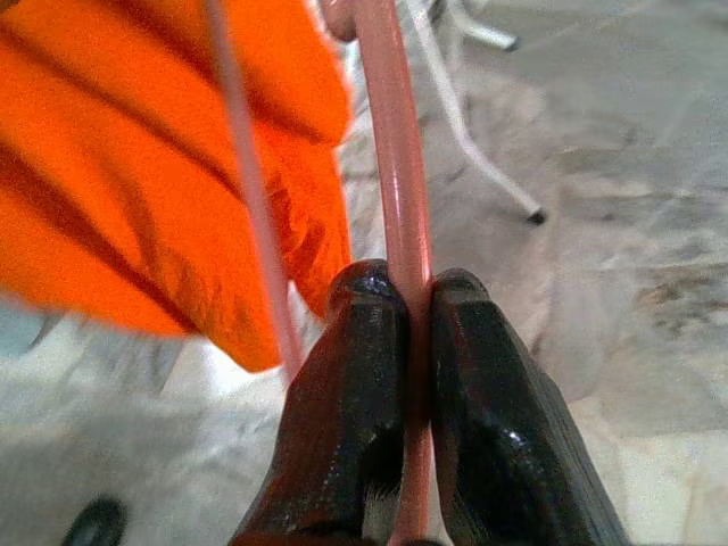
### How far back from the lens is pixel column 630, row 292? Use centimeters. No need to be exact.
85cm

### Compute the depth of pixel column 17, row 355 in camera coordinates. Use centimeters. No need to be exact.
76cm

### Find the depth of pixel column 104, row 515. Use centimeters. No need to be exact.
65cm

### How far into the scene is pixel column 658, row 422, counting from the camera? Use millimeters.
763mm

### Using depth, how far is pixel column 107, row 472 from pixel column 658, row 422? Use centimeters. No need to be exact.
87cm

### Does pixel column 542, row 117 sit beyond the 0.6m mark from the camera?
Yep

